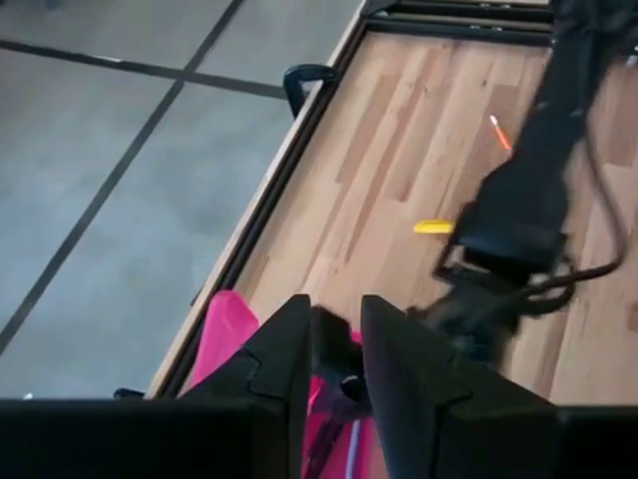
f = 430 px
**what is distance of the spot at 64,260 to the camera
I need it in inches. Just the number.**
70

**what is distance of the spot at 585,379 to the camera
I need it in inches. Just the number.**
18

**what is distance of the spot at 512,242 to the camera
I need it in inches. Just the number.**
13

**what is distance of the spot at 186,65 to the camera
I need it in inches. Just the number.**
90

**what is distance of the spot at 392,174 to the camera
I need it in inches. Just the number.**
25

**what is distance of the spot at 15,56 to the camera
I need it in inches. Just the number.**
105

